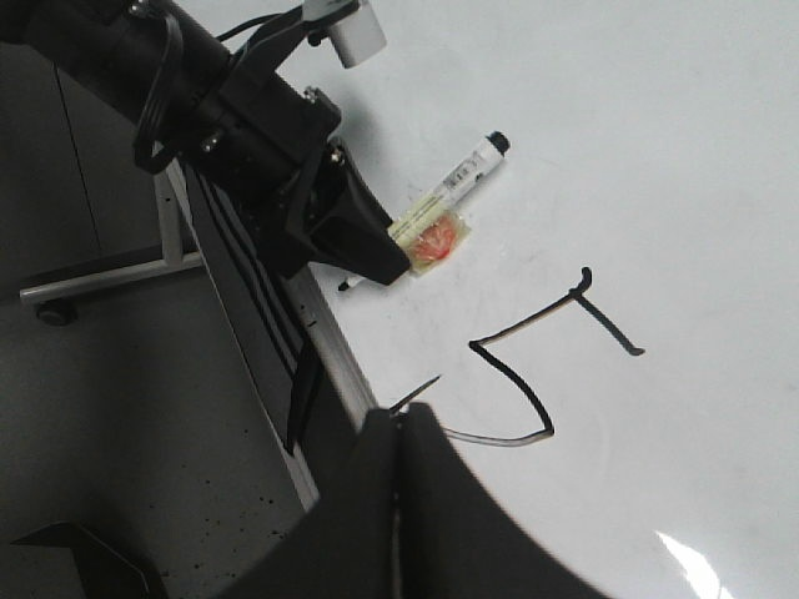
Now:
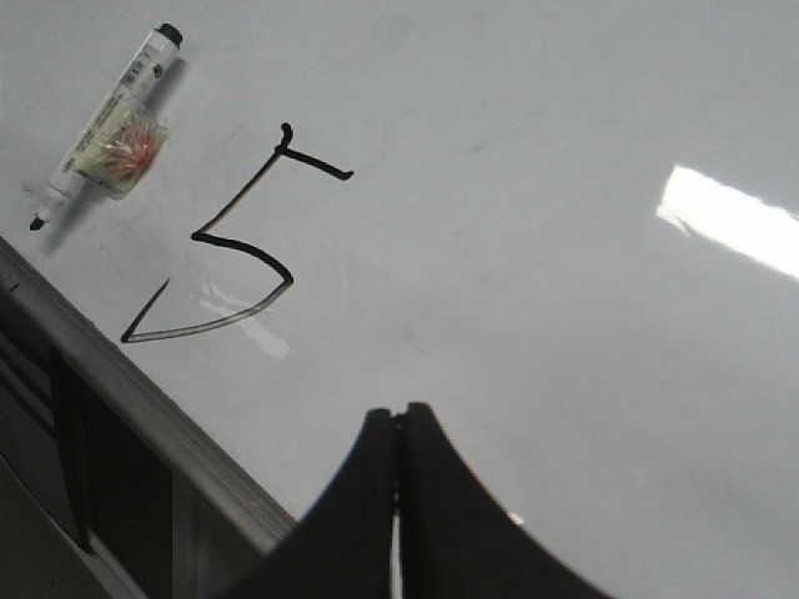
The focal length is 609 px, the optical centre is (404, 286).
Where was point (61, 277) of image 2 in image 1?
[351, 329]
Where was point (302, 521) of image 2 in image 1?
on the gripper
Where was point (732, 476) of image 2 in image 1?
out of view
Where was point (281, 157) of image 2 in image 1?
[573, 302]
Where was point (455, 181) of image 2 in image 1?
[754, 412]
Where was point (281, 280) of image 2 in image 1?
[542, 426]
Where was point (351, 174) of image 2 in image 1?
[641, 352]
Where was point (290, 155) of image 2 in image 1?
[583, 303]
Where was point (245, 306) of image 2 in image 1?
[503, 435]
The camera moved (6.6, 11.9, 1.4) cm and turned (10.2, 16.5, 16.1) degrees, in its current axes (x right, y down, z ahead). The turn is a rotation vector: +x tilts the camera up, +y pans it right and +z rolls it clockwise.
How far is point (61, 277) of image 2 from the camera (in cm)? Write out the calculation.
Match in image 1: (351, 329)
Lens distortion: small
With the camera's turn undone = (351, 329) rotated by (-10.2, -16.5, -16.1) degrees = (194, 488)
Disparity in y = 488 - 277 = 211 px
Pixels from centre = 488 - 286 = 202 px
Depth = (focal length · move down - pixels from centre · move ahead) / disparity = (609 · 11.9 - 202 · 1.4) / 211 = (7247.1 - 282.8) / 211 = 6964.3 / 211 = 33.0 cm
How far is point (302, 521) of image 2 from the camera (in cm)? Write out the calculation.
Match in image 1: it moves with the camera, so can't triangulate
Depth ≈ 7.7 cm
